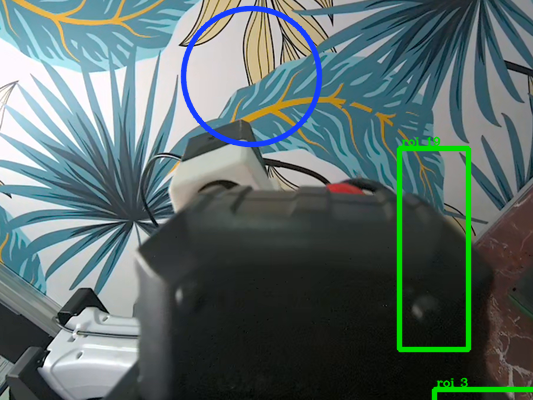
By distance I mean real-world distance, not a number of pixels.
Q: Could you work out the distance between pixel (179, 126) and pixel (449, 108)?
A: 18.5 inches
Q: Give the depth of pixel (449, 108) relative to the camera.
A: 25.8 inches
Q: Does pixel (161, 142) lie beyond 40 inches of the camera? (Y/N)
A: N
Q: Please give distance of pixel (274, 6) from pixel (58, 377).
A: 20.8 inches
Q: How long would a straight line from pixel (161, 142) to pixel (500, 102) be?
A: 23.4 inches
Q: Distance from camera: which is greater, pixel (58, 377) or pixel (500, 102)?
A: Pixel (500, 102)
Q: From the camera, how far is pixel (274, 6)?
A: 24.3 inches
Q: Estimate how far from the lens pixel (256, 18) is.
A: 24.6 inches
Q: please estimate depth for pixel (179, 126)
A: 27.4 inches
